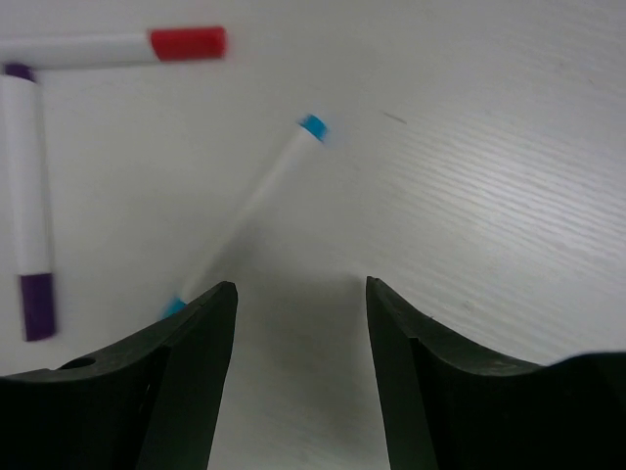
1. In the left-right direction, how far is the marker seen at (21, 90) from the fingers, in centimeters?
12.3 centimeters to the left
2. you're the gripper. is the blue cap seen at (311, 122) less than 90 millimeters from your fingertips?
yep
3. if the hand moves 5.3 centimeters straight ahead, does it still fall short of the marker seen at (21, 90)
yep
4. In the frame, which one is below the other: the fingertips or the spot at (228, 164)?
the fingertips
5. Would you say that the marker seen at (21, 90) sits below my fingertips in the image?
nope
